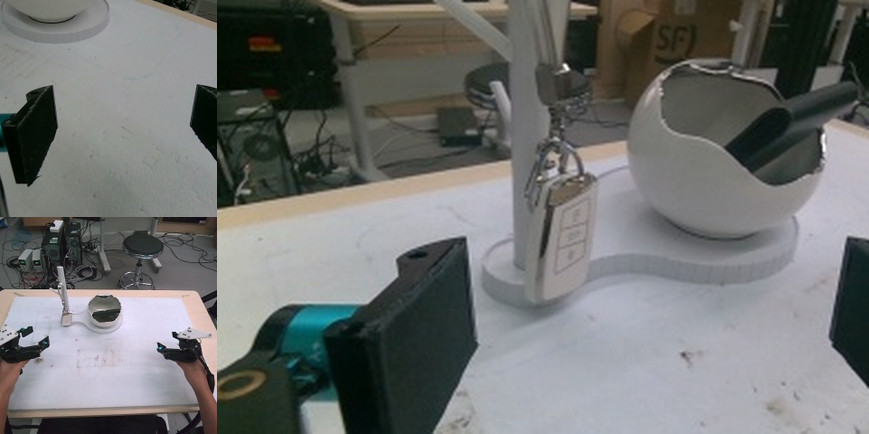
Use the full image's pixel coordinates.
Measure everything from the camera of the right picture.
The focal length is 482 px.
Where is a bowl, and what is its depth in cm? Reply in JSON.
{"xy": [717, 162], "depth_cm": 27.9}
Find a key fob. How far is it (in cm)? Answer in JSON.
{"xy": [562, 232], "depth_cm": 24.3}
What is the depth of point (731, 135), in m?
0.385
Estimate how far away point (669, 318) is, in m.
0.283
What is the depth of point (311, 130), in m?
2.067
